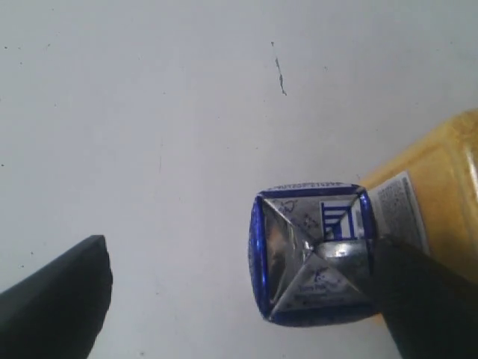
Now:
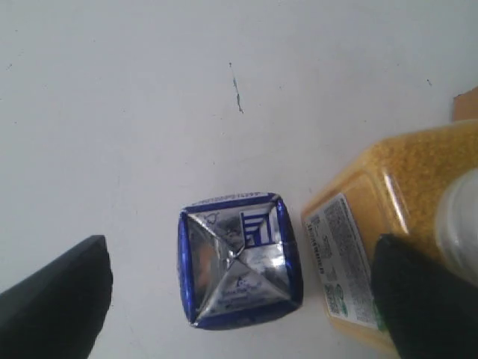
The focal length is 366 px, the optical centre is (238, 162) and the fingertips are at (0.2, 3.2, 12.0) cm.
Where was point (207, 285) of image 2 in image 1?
[281, 277]
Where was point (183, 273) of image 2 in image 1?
[257, 261]
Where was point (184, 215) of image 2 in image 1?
[260, 199]
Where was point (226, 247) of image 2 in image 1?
[303, 238]
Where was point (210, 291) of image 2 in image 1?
[286, 283]
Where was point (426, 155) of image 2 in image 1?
out of view
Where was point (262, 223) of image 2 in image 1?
[343, 216]
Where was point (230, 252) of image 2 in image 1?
[306, 244]
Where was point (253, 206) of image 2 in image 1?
[335, 196]
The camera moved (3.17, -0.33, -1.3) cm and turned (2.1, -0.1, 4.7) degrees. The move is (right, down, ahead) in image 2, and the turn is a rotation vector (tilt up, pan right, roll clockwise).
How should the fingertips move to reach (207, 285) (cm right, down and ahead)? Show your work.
Match in image 1: (281, 277)
Lens distortion: small
Without the rotation = (281, 277) rotated by (-2.1, 0.1, -4.7) degrees = (292, 288)
Disparity in x = 292 − 207 = 85 px
Pixels from centre = 292 − 238 = 54 px
Depth = (focal length × move right − pixels from centre × move ahead) ÷ disparity = (366 × 3.17 − 54 × (-1.3)) ÷ 85 = (1160.22 − (-70.2)) ÷ 85 = 1230.42 ÷ 85 = 14.5 cm
Right of the camera = (x − centre x) × depth ÷ focal length = (207 − 238) × 14.5 ÷ 366 = -1.2 cm
Down from the camera = (y − centre y) × depth ÷ focal length = (285 − 162) × 14.5 ÷ 366 = 4.9 cm
Offset = (right, down, depth) − fingertips = (-1.2, 4.9, 14.5) − (0.2, 3.2, 12.0) = (-1.4, 1.7, 2.5) cm
Would closing now pinch that exact spot? no
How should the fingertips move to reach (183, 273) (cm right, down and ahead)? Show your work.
Match in image 1: (257, 261)
Lens distortion: small
Without the rotation = (257, 261) rotated by (-2.1, 0.1, -4.7) degrees = (267, 274)
Disparity in x = 267 − 183 = 84 px
Pixels from centre = 267 − 238 = 29 px
Depth = (focal length × move right − pixels from centre × move ahead) ÷ disparity = (366 × 3.17 − 29 × (-1.3)) ÷ 84 = (1160.22 − (-37.7)) ÷ 84 = 1197.92 ÷ 84 = 14.3 cm
Right of the camera = (x − centre x) × depth ÷ focal length = (183 − 238) × 14.3 ÷ 366 = -2.1 cm
Down from the camera = (y − centre y) × depth ÷ focal length = (273 − 162) × 14.3 ÷ 366 = 4.3 cm
Offset = (right, down, depth) − fingertips = (-2.1, 4.3, 14.3) − (0.2, 3.2, 12.0) = (-2.3, 1.1, 2.3) cm
Would closing now pinch that exact spot? no
